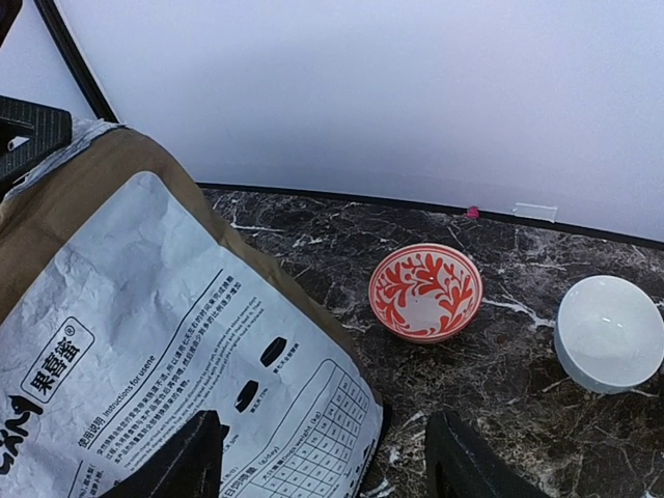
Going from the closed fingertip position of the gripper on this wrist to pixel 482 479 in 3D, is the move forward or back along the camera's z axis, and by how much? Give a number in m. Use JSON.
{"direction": "back", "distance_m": 0.036}

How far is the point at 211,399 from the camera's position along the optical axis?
0.16m

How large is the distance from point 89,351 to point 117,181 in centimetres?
7.5

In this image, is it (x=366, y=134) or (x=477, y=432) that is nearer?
(x=477, y=432)

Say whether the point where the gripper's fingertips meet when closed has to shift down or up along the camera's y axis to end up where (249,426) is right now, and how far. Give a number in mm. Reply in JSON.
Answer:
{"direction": "down", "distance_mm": 41}

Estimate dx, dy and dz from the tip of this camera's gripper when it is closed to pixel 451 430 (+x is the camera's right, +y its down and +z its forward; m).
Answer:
(0.032, -0.006, -0.015)

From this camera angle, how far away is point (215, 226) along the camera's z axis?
0.18m

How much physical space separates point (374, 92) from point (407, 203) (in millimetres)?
176

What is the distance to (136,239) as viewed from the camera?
0.15 metres

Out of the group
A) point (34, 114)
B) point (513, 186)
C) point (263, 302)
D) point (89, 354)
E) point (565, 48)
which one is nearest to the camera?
point (34, 114)

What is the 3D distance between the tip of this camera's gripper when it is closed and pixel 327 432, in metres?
0.13

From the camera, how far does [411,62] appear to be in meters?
0.38

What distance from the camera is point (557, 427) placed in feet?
0.84

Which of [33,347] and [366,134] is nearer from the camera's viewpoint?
[33,347]

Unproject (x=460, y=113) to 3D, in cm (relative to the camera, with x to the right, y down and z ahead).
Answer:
(17.1, -16.9, 39.7)

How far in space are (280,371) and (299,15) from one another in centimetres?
41.0

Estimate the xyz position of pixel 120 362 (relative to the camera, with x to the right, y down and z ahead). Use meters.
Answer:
(-0.087, 0.049, 0.131)

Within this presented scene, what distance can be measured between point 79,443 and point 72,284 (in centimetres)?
7.4

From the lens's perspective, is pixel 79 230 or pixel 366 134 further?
pixel 366 134

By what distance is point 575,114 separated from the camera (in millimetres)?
321

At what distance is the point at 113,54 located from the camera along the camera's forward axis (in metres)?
0.55

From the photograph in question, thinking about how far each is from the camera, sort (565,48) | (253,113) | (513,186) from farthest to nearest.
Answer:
1. (253,113)
2. (513,186)
3. (565,48)

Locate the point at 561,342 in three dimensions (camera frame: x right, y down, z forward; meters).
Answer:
(0.208, 0.081, 0.253)

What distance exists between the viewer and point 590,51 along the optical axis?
260 mm

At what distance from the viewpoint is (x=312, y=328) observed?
0.20 meters

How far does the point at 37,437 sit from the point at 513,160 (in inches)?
20.38

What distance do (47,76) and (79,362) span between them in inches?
30.07
